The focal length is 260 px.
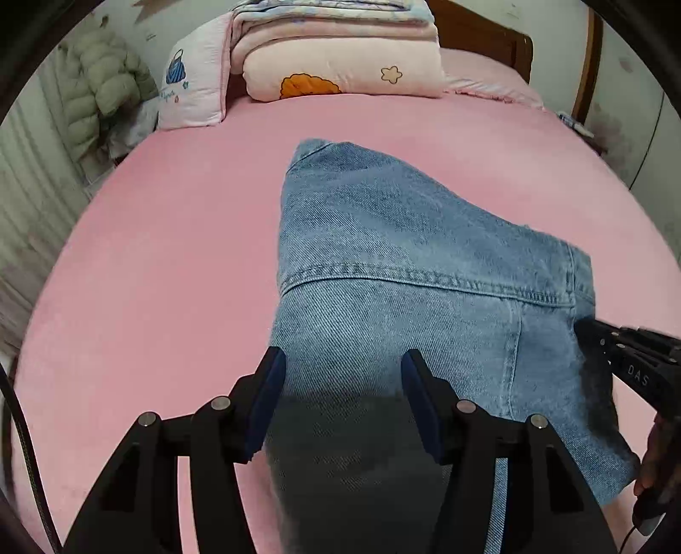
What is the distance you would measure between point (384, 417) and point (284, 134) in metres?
0.53

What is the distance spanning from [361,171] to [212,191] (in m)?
0.29

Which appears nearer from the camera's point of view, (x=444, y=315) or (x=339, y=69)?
(x=444, y=315)

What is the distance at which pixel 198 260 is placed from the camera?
27.4 cm

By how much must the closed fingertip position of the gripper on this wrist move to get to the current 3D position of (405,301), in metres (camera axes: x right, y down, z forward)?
(0.035, -0.029, 0.001)

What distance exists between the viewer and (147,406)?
17.8 centimetres

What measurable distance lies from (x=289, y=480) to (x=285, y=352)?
0.206ft

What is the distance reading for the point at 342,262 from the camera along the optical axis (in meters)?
0.13

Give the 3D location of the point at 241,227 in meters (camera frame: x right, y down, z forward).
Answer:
(-0.119, -0.075, 0.299)

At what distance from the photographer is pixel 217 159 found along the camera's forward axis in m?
0.42

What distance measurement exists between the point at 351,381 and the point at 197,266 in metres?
0.24

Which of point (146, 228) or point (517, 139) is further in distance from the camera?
point (517, 139)

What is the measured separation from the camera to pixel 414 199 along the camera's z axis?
0.538 ft

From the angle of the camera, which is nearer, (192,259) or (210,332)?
(210,332)

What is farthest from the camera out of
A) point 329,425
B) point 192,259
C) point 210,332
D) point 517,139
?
point 517,139

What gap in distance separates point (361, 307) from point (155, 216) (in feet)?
1.30

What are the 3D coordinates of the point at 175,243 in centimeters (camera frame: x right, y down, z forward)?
(-21.6, -6.1, 29.6)

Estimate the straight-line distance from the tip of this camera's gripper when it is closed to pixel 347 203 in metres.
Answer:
0.09

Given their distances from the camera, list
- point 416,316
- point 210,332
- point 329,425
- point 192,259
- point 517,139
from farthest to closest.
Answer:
point 517,139 > point 192,259 > point 210,332 > point 416,316 > point 329,425

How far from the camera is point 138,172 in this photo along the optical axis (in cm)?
47.1

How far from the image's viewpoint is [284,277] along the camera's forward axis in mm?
132

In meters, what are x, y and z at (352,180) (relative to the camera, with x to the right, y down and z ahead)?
(0.009, -0.073, 0.167)

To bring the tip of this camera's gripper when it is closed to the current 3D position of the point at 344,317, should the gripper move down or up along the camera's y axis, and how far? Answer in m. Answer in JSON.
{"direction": "up", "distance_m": 0.022}

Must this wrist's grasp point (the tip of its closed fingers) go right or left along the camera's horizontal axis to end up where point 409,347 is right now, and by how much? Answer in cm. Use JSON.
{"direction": "right", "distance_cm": 3.4}

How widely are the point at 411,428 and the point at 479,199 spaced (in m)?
0.33

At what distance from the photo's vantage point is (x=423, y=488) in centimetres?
9.2

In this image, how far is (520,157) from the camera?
1.341ft
